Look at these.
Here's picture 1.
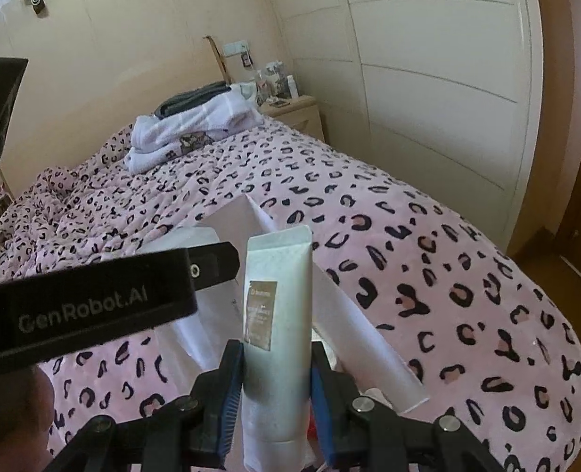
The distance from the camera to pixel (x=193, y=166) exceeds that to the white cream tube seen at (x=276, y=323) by 73.2 centimetres.
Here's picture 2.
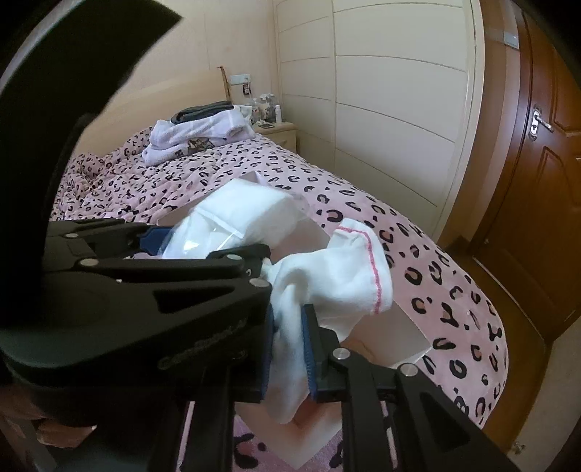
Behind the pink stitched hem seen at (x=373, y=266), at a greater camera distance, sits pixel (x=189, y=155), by 75.4 centimetres.
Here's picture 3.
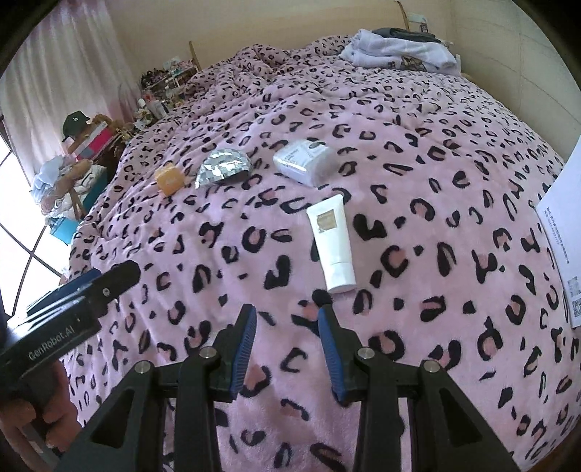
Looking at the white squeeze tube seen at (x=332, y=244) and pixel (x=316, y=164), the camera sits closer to the white squeeze tube seen at (x=332, y=244).
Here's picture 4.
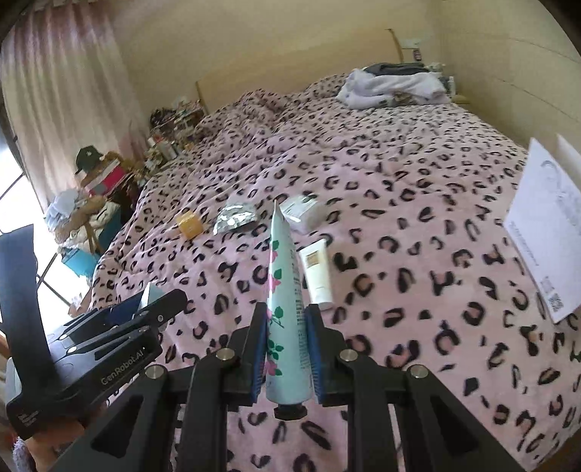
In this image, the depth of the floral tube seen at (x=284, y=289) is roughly 11.3 centimetres.
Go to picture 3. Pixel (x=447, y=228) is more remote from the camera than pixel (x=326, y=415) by 4.7 centimetres.
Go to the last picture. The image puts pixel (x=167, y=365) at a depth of 30.7 centimetres.
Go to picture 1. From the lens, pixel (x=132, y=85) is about 141.2 centimetres away.
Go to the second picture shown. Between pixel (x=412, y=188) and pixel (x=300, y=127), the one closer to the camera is pixel (x=412, y=188).
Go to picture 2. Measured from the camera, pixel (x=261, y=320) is 7.6 centimetres away.
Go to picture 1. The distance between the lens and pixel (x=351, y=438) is 6.4 centimetres.
